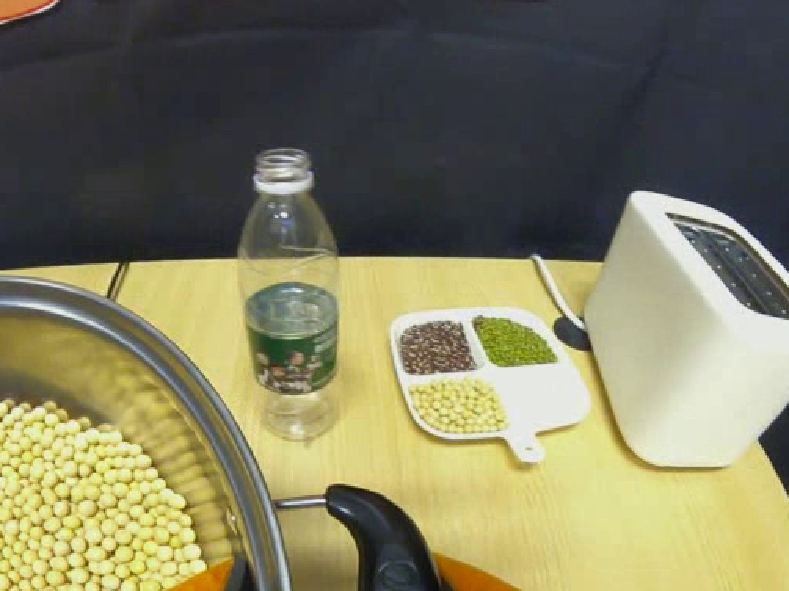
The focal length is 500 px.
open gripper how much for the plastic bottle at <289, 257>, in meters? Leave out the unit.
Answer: 0.056
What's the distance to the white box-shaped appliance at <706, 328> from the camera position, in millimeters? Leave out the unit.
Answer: 254
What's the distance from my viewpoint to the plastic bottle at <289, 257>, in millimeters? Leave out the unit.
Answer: 269
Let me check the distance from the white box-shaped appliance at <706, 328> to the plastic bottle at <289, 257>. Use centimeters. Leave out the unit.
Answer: 26.8
